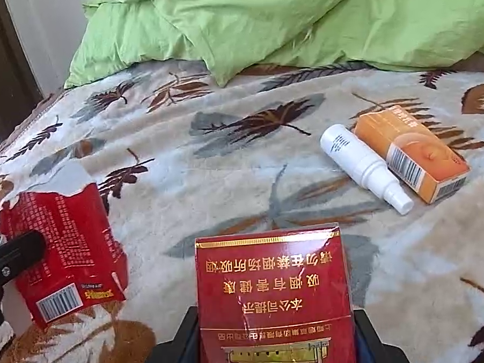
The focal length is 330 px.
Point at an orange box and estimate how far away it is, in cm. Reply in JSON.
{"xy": [413, 152], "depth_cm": 24.6}
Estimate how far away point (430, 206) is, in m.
0.233
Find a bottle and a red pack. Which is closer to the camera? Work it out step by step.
Bottle: at (359, 161), depth ≈ 25.1 cm
Red pack: at (82, 270), depth ≈ 16.8 cm
Compare the depths: 16.8 < 25.1
Answer: red pack
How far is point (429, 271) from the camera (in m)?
0.195
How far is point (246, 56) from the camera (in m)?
0.455
